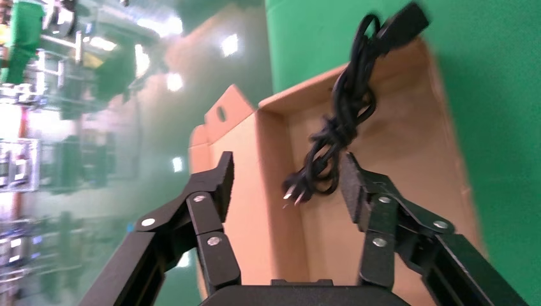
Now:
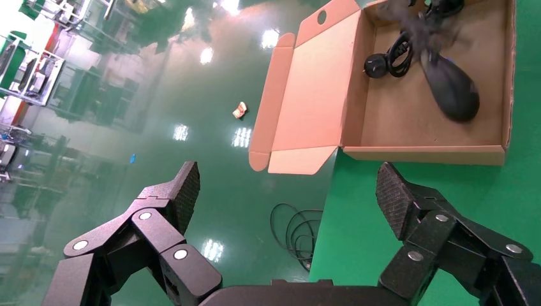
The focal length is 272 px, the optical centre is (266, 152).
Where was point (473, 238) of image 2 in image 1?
on the gripper
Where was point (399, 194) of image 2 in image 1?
on the gripper
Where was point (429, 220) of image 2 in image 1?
on the gripper
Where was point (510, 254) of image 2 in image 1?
on the gripper
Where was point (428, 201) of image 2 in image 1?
on the gripper
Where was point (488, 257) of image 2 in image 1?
on the gripper
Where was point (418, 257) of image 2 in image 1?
on the gripper
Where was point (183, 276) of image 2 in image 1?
on the gripper
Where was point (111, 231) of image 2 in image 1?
on the gripper
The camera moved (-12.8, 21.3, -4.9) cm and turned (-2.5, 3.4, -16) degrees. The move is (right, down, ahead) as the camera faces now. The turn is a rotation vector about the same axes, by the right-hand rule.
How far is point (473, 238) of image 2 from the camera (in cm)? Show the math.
In image 1: it moves with the camera, so can't triangulate
Depth by eye ≈ 9.8 cm
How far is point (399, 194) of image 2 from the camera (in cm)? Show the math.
In image 1: it moves with the camera, so can't triangulate
Depth by eye ≈ 12.8 cm
